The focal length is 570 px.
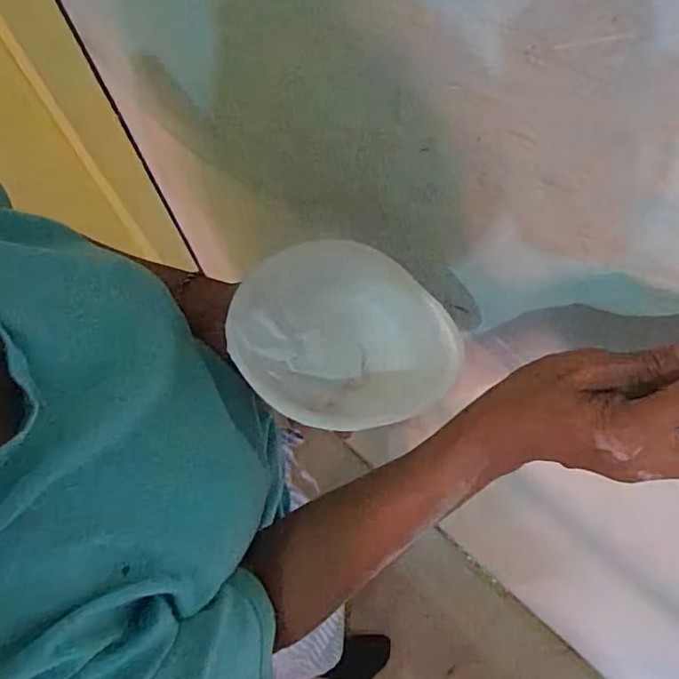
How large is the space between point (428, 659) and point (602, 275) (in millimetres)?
1140

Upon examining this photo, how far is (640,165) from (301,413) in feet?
0.732

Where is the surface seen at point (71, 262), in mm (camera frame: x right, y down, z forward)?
(-146, -42, 310)

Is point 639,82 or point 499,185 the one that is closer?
point 639,82

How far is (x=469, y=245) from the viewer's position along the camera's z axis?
1.256ft

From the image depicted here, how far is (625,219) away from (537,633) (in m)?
1.125

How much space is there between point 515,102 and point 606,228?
7.9cm

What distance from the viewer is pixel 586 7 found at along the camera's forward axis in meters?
0.220

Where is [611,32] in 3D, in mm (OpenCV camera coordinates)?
(105, -118, 219)

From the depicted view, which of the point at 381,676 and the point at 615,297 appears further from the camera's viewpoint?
the point at 381,676

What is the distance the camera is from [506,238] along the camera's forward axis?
1.154ft

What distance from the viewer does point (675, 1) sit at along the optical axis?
0.195 meters

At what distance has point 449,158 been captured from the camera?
1.132 ft

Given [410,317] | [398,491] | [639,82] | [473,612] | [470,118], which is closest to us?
[639,82]

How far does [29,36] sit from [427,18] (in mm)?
609

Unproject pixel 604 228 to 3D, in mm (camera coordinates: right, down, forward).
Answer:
(136, -57, 292)

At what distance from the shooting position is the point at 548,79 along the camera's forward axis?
0.255 metres

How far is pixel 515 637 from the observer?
1.166m

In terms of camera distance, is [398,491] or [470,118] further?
[398,491]

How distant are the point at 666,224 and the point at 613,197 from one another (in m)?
0.027

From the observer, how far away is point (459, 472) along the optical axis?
31.3 cm

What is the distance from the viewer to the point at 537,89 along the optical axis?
0.862 feet

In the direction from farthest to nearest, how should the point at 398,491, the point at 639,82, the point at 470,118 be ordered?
the point at 398,491 → the point at 470,118 → the point at 639,82
